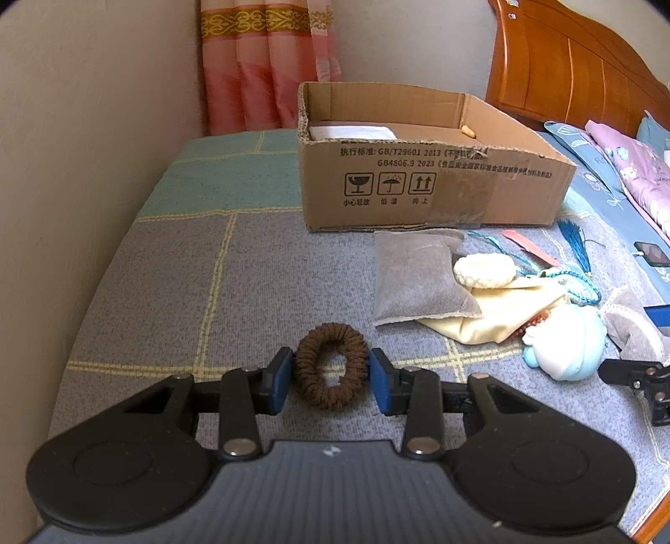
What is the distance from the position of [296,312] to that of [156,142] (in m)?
0.339

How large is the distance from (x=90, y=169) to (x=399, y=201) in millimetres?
271

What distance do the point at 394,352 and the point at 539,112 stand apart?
1.215m

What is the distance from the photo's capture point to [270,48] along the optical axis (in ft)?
1.672

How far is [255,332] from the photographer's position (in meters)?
0.180

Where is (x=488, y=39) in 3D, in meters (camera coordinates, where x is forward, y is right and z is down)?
(0.802, 0.596, -0.921)

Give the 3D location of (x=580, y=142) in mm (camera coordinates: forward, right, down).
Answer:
(736, 862, -482)

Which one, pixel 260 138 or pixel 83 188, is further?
pixel 260 138

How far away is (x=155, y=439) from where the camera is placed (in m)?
0.056

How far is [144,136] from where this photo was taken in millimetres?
309

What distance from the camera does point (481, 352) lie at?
0.171 m

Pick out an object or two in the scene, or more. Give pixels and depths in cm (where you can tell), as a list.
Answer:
- open cardboard box (423, 184): 21.8 cm
- wooden headboard (578, 71)
- curtain (268, 63): 53.4 cm
- brown scrunchie (332, 365): 16.2 cm
- grey pillow pouch (415, 276): 18.5 cm

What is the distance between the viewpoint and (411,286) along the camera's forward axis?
0.183 metres

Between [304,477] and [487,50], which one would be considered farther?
[487,50]

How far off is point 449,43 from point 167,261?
1.188 metres

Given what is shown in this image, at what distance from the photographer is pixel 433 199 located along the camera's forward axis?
9.02 inches

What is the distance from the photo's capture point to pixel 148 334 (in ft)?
0.573

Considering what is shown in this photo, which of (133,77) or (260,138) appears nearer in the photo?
(133,77)
